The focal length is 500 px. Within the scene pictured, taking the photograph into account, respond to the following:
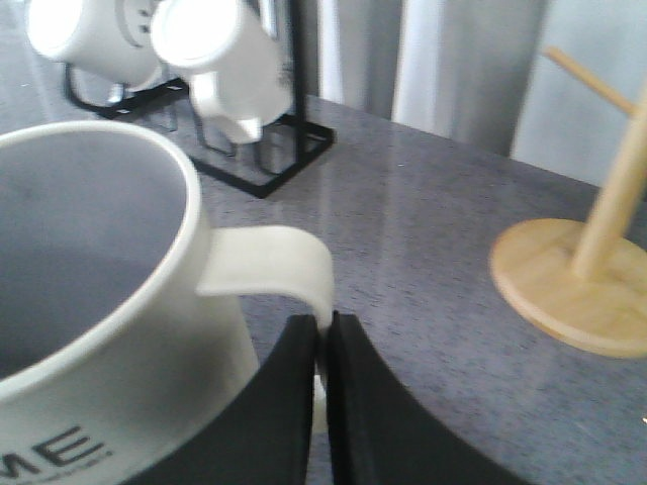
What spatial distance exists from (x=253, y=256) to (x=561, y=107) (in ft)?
1.562

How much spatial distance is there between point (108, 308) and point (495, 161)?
453 millimetres

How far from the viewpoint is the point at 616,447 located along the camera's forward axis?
0.286m

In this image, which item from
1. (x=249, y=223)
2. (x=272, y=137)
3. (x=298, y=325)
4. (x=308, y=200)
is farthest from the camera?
(x=272, y=137)

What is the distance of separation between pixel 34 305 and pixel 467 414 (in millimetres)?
249

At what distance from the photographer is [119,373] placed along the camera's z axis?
81mm

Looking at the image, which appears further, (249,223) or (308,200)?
(308,200)

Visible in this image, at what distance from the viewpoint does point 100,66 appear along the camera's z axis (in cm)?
44.8

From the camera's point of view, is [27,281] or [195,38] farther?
[195,38]

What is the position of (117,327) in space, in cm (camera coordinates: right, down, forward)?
(-3.1, 1.5, 7.7)

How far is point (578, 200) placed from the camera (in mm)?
468

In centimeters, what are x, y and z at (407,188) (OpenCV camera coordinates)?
(8.4, -4.0, 47.6)

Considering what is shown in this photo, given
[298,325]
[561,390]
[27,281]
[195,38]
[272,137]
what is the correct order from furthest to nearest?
[272,137] > [195,38] > [561,390] > [27,281] > [298,325]

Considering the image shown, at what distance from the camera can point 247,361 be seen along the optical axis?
127 millimetres

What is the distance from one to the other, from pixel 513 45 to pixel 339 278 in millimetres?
297

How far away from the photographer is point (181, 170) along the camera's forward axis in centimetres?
10.4

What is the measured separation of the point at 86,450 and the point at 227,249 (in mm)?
43

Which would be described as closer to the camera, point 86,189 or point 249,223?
point 86,189

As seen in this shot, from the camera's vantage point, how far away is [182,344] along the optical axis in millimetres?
92

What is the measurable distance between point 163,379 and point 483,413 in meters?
0.257

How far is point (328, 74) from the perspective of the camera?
0.607 meters

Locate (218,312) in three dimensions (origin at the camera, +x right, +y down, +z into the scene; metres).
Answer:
(-0.021, 0.017, 0.103)

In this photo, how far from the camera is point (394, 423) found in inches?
2.76
